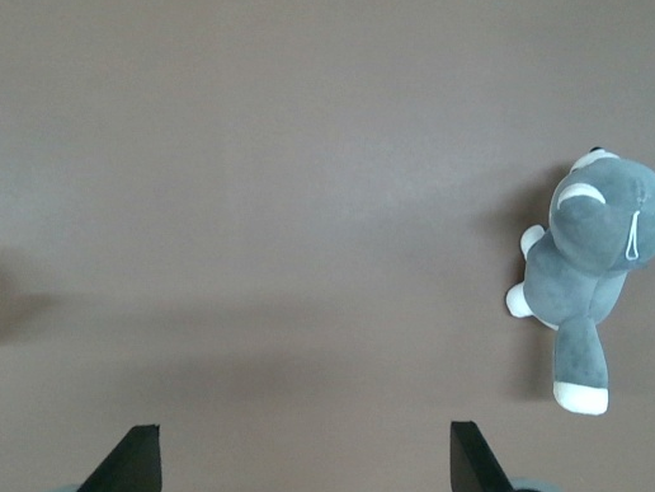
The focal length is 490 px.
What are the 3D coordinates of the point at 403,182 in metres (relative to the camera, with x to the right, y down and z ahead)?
(0.092, -0.077, 0.598)

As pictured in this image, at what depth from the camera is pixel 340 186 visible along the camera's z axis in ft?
1.964

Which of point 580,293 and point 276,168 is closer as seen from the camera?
point 580,293

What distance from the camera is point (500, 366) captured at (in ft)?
1.979

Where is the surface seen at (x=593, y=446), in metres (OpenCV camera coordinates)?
(0.335, 0.253, 0.604)

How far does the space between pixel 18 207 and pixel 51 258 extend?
2.90 inches

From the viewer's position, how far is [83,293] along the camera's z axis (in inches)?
23.95

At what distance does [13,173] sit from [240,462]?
452 millimetres

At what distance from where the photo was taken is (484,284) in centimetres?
60.0

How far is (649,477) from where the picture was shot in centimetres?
60.3

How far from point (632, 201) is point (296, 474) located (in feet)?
1.607

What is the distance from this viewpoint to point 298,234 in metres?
0.602

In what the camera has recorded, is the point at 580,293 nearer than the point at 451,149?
Yes

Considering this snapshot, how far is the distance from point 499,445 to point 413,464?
11.1 cm

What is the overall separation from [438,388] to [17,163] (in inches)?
23.10

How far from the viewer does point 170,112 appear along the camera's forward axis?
1.963 ft

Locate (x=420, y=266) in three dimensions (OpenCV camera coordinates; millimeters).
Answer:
(115, 25, 601)

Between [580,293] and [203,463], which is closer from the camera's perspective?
[580,293]

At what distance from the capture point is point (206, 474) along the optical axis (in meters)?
0.616

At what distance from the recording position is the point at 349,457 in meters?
0.612

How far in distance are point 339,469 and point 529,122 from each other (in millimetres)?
490
